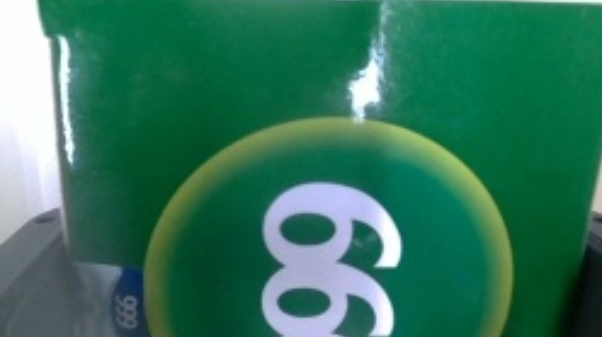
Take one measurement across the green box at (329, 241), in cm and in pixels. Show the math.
Actual size ~ 7.4 cm
Opposite edges: (66, 238), (580, 244)
Apparent size = sqrt((580 - 66)**2 + (244 - 238)**2) = 514 px
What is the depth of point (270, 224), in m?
0.072
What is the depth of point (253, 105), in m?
0.068
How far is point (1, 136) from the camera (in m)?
0.170
